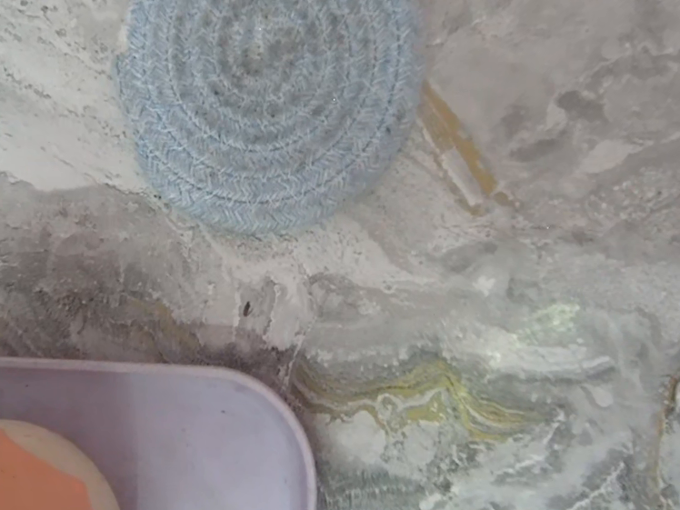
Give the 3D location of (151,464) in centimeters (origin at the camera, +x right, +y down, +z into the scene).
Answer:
(-6.5, 6.6, 20.4)

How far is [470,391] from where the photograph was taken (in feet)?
0.690

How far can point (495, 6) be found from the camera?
0.211 m

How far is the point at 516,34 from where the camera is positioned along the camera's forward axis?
0.693ft

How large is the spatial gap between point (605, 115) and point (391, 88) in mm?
70

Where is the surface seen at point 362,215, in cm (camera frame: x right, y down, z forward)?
(0.6, -1.3, 20.9)

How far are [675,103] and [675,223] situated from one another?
36 mm

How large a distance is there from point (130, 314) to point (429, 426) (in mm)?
107

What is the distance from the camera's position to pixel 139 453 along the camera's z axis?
0.667 ft

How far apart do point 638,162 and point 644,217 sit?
0.055 feet

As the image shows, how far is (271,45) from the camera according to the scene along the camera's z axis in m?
0.206

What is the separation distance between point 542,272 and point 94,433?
15.9cm

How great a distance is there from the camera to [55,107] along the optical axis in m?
0.207

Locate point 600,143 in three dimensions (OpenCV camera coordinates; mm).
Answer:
(83, -34, 212)

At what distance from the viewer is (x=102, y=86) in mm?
207

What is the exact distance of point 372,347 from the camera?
20.9 cm

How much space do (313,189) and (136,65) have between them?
0.237 ft

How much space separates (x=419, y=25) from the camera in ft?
0.688
